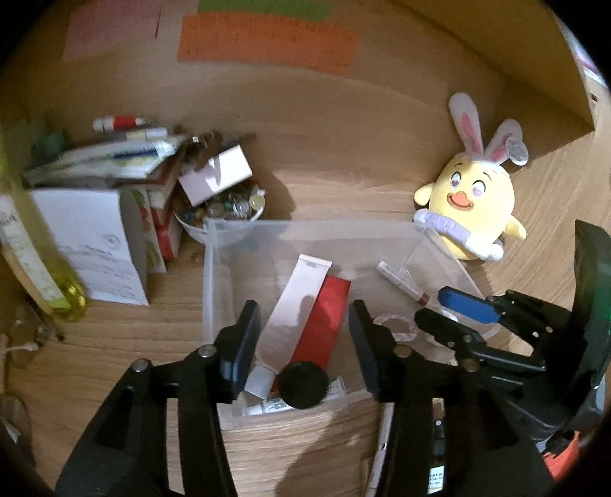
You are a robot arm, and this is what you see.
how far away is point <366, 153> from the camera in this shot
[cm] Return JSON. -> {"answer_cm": 32.4}
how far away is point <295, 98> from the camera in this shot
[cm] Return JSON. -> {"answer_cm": 24.6}
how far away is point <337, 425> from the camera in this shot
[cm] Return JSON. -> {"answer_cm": 15.7}
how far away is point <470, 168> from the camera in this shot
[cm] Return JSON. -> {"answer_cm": 28.2}
